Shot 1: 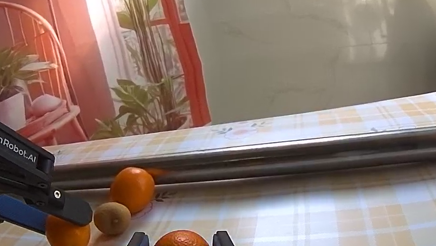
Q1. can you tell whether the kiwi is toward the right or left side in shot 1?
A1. left

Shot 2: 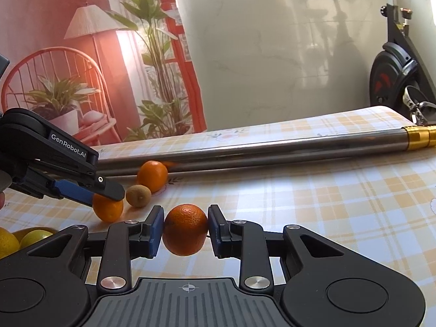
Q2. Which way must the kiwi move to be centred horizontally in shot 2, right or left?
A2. right

